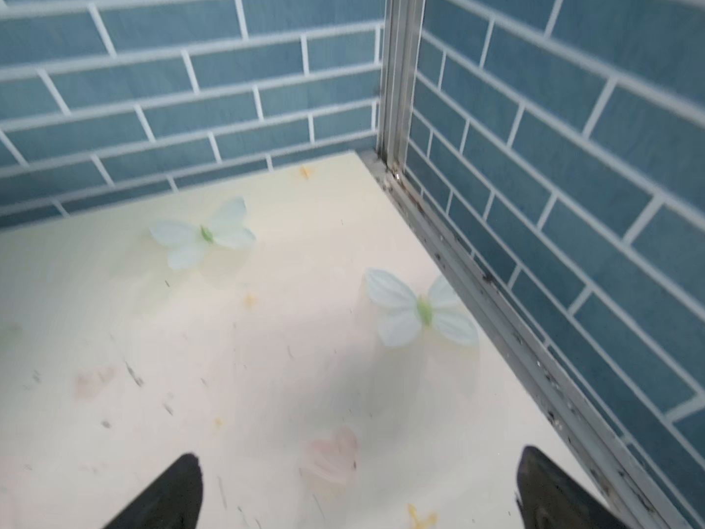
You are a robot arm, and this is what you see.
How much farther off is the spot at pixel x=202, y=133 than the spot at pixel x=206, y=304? 99 mm
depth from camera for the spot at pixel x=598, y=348 273 mm
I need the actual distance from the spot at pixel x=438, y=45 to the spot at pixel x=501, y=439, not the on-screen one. 371 mm
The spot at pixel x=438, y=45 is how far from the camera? 376 mm
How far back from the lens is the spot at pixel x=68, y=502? 207 mm
